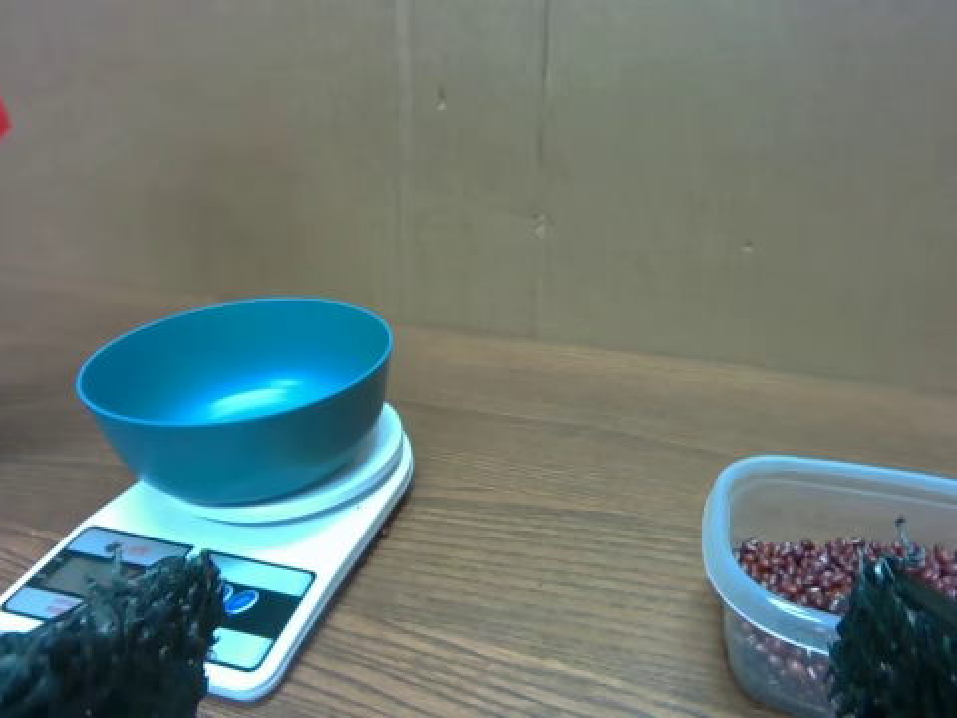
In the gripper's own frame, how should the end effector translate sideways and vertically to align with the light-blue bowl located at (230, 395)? left by 20.9 centimeters, then down by 13.3 centimeters
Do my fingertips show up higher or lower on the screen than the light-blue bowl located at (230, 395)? lower
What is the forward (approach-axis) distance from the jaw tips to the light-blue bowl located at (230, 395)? 31.0 centimeters
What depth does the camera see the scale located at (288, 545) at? 33.9 centimeters
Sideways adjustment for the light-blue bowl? left by 20.9 centimeters
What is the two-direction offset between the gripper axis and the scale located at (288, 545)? left by 13.2 centimeters, then down by 16.0 centimeters
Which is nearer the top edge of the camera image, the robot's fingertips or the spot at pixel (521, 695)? the robot's fingertips
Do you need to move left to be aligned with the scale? yes
